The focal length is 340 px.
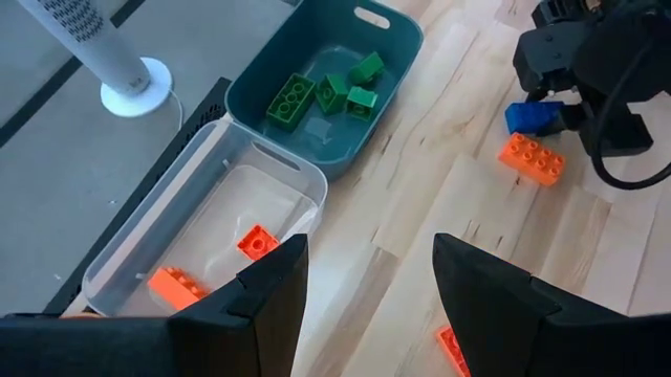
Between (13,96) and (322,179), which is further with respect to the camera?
(13,96)

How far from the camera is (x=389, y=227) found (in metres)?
0.374

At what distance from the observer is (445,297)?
0.097 metres

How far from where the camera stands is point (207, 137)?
362mm

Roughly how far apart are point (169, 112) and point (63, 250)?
2.149 feet

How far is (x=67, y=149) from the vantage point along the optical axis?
137.5cm

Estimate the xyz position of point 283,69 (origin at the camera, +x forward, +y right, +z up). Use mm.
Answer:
(404, -66, 146)

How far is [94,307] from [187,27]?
5.391ft

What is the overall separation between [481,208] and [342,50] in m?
0.268

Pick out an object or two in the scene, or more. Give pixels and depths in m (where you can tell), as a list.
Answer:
- teal bin (275, 65): 0.388 m
- clear bin (179, 211)

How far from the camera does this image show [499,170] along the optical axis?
0.396 meters

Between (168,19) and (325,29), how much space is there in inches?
61.58

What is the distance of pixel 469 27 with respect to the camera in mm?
470

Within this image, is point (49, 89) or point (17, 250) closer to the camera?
point (17, 250)

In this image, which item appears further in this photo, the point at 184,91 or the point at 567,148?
the point at 184,91

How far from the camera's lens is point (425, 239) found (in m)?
0.370

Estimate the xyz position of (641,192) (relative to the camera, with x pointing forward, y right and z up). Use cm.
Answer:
(38.4, 34.6, 0.0)

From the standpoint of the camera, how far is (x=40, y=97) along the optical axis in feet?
4.801
